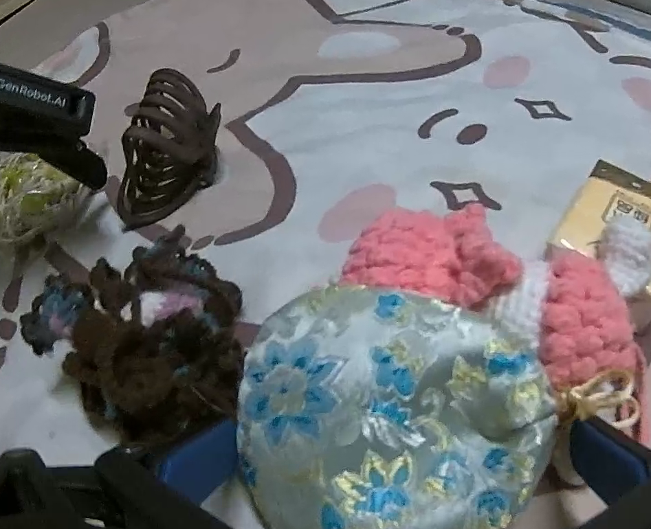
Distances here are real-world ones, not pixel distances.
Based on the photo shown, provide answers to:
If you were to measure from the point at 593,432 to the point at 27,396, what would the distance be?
0.225 m

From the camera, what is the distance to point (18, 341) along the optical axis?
0.743 ft

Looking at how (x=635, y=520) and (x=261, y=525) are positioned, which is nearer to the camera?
(x=635, y=520)

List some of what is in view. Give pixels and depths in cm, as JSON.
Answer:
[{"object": "soft brocade pouch", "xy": [390, 420], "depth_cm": 11.3}]

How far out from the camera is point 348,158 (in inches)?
10.98

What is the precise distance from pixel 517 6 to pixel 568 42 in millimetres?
67

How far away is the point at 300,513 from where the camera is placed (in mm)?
116

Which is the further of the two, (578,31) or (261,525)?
(578,31)

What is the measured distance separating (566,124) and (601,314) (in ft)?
0.594

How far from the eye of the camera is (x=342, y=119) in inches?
12.11

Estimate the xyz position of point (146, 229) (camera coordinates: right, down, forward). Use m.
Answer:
(-0.097, -0.019, 0.265)

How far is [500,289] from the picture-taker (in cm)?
15.5

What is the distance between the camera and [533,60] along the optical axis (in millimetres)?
327

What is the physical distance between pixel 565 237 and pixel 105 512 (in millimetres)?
186

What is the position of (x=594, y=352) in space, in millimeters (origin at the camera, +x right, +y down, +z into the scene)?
(81, 27, 139)

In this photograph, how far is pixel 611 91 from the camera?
29.8 cm

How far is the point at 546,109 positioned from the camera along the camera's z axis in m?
0.290

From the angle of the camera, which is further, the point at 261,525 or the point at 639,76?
the point at 639,76
